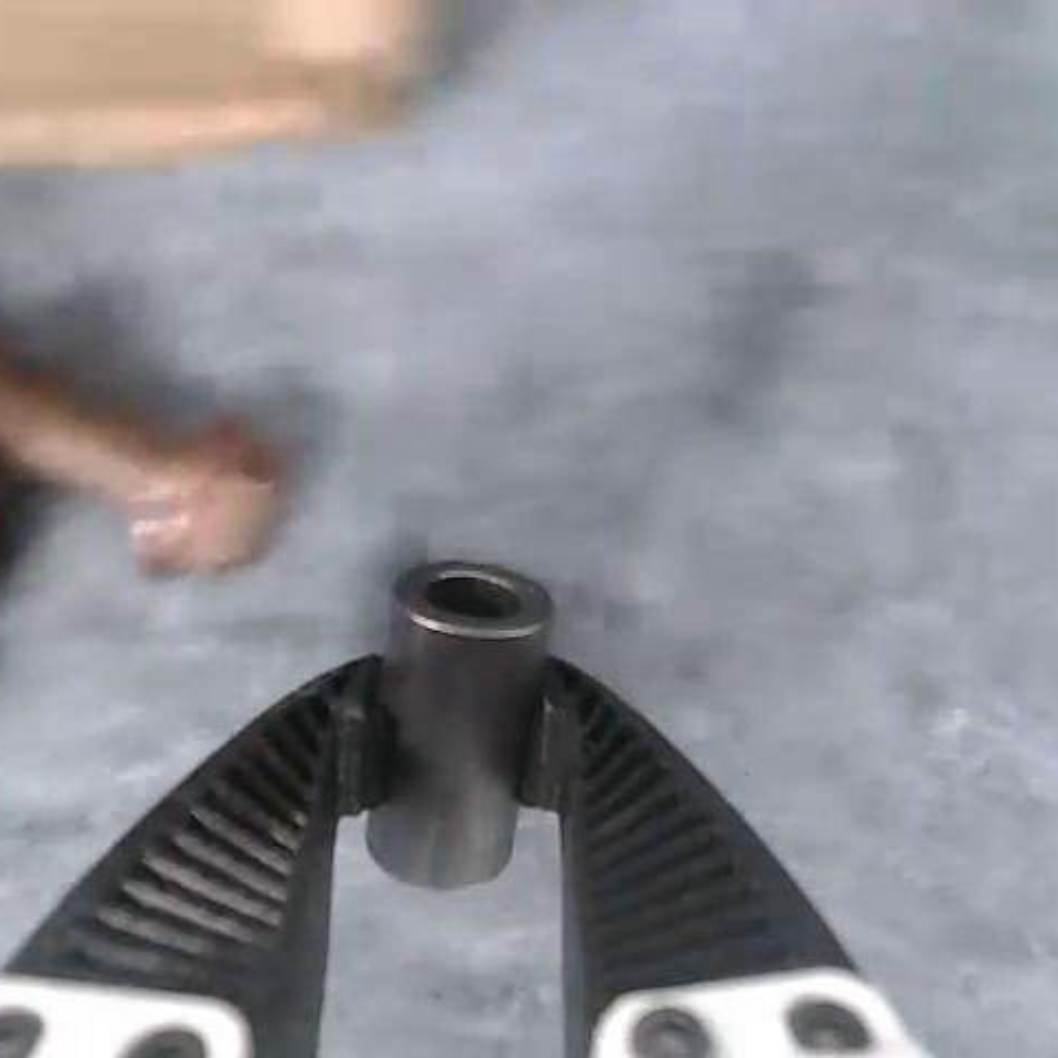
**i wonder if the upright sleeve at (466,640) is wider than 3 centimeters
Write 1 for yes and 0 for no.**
0

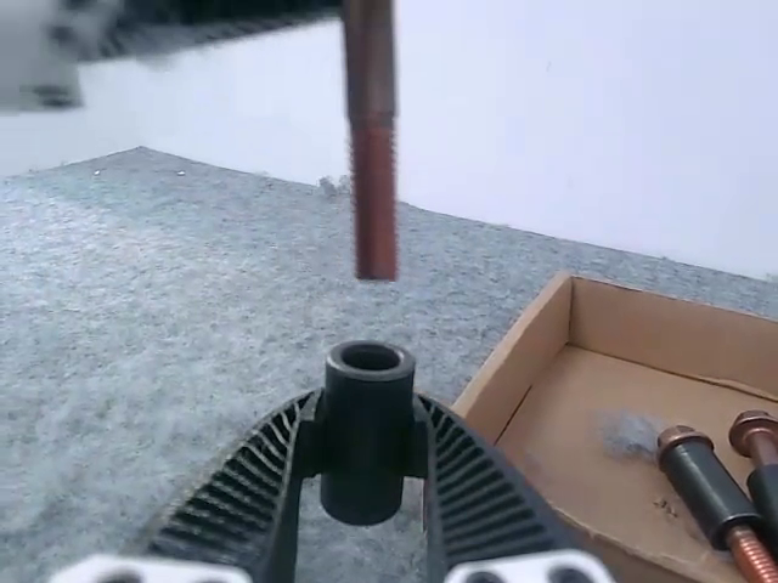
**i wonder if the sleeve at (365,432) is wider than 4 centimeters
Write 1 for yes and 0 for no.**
0

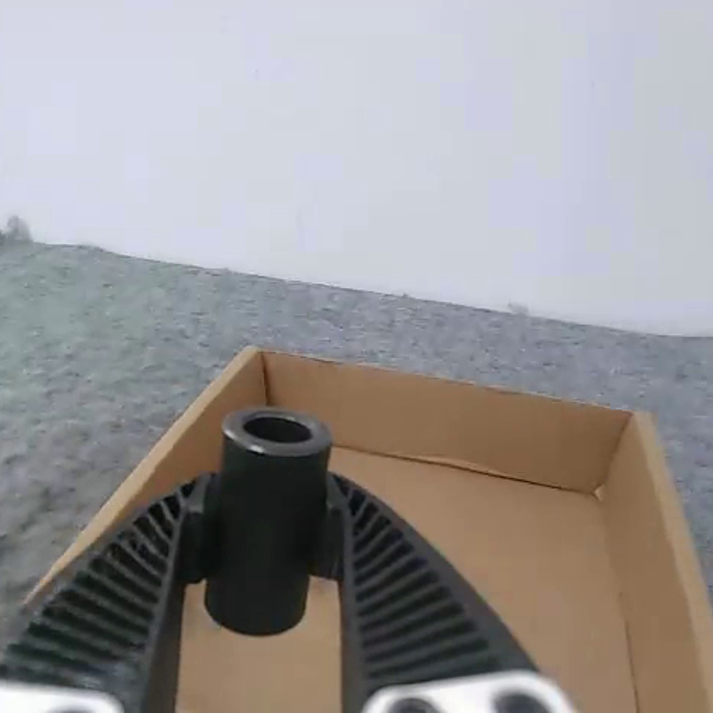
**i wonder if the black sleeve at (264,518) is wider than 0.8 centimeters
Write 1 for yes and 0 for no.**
1

